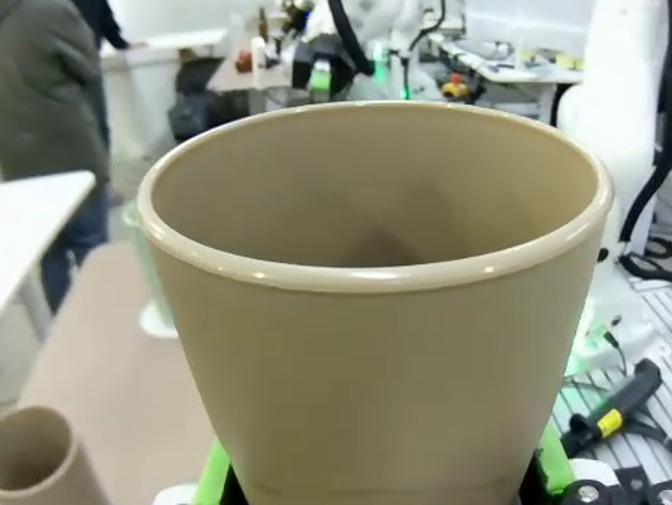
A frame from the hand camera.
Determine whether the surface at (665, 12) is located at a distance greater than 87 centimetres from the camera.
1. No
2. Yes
1
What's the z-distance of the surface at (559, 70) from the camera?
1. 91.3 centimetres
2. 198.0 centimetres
2
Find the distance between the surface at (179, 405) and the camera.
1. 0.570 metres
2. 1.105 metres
1
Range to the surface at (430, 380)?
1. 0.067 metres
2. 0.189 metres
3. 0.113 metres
1
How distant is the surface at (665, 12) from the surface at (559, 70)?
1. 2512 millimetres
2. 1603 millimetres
2
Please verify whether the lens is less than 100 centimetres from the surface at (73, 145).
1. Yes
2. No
2
